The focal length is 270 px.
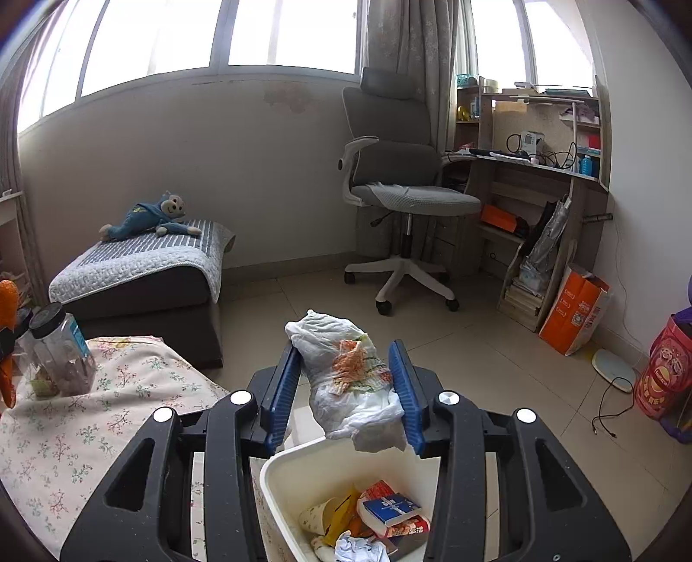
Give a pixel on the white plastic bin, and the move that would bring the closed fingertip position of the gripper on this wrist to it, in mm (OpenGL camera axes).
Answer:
(303,471), offset (-61, -228, -173)

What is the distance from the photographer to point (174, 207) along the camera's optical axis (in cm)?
79.5

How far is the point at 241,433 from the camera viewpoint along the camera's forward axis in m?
0.062

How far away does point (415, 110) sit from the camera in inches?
45.97

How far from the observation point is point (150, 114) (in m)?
0.765

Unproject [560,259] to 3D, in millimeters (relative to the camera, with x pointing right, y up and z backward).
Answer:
(860, 94, -815)

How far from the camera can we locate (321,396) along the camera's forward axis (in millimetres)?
92

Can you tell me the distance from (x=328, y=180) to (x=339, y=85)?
533 millimetres

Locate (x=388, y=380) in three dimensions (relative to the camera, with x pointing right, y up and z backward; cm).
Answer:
(1.6, -3.8, -9.9)

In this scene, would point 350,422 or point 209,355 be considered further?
point 209,355

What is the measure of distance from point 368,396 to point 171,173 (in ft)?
4.197

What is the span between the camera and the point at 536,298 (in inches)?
37.35

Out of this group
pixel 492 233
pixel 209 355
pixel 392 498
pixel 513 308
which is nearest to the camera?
pixel 392 498

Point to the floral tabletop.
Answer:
(87, 432)

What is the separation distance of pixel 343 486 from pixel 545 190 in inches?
58.03

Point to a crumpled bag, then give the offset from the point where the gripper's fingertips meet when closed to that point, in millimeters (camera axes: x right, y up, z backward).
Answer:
(350, 381), offset (1, -1, 33)

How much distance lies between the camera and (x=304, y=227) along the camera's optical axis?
1.353 m

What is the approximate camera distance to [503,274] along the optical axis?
4.707 ft

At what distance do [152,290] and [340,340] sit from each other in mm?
657

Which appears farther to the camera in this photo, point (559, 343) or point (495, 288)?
point (495, 288)
